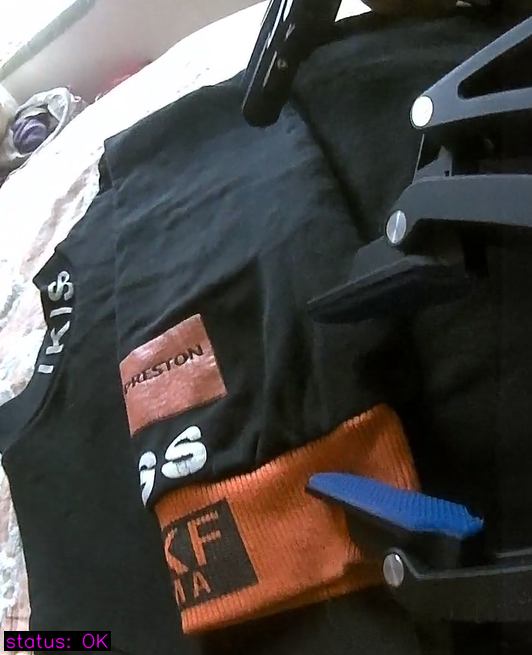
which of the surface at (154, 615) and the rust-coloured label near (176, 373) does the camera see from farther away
the rust-coloured label near (176, 373)
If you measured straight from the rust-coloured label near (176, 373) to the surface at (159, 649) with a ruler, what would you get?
about 10.6 cm
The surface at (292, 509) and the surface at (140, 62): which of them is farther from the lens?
the surface at (140, 62)
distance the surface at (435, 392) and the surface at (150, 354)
about 11.5 cm
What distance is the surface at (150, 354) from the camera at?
about 16.9 cm
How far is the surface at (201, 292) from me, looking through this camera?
about 17.5 cm
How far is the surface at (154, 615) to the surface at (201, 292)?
about 13.1 cm
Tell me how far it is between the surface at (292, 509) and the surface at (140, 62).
about 184.4 cm
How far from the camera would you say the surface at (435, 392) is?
about 11.8 cm
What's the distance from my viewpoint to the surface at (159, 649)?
about 10.2 cm
